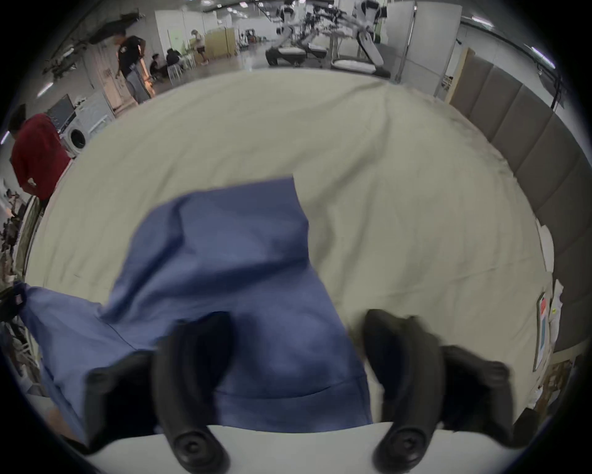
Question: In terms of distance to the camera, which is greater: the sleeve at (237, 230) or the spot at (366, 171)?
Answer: The spot at (366, 171) lies farther out.

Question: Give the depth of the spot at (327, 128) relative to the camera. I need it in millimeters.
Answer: It's about 209 mm away.

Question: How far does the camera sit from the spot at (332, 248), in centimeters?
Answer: Maybe 13 cm.

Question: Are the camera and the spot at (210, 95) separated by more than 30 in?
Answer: no

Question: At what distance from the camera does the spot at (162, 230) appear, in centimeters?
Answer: The spot at (162, 230) sits about 13 cm away.

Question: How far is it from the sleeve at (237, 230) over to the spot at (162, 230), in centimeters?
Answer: roughly 8 cm

